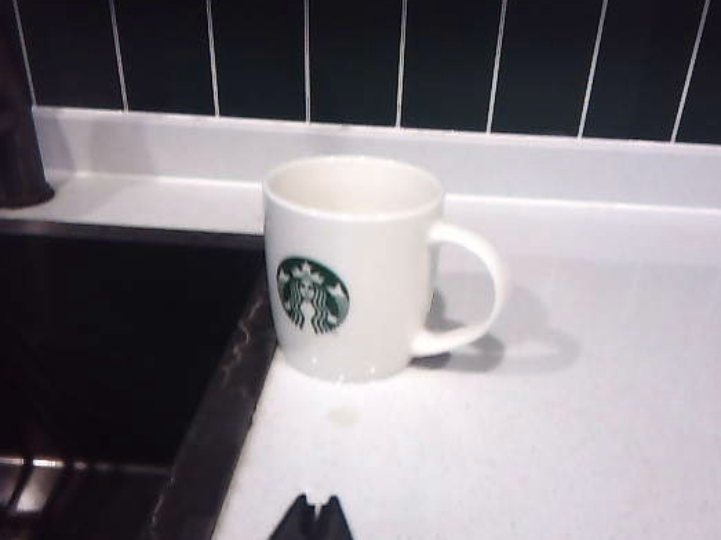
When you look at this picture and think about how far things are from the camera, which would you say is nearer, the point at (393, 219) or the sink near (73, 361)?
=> the point at (393, 219)
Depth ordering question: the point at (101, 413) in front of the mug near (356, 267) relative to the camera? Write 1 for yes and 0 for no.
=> 0
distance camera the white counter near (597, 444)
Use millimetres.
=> 272 mm
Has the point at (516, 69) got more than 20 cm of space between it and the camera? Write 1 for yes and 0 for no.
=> 1
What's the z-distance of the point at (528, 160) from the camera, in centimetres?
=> 52.4 cm
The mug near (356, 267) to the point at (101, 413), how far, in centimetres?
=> 32.4 cm
